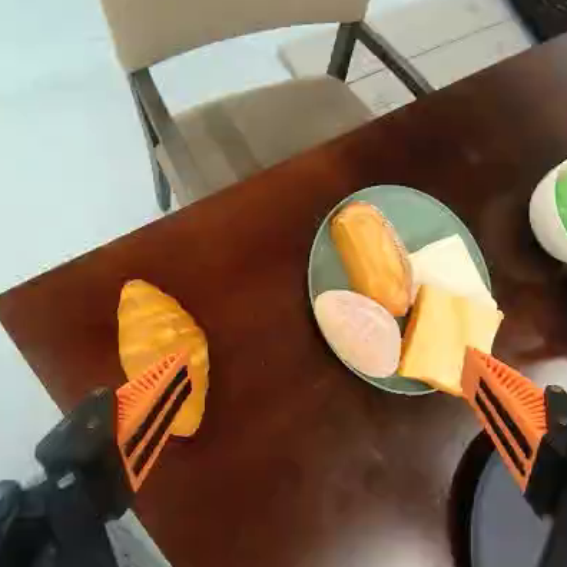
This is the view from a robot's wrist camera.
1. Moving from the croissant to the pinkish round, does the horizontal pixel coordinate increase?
yes
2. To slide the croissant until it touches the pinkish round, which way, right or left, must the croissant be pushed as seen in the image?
right
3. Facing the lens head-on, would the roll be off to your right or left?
left
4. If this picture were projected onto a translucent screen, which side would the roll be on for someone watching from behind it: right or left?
left
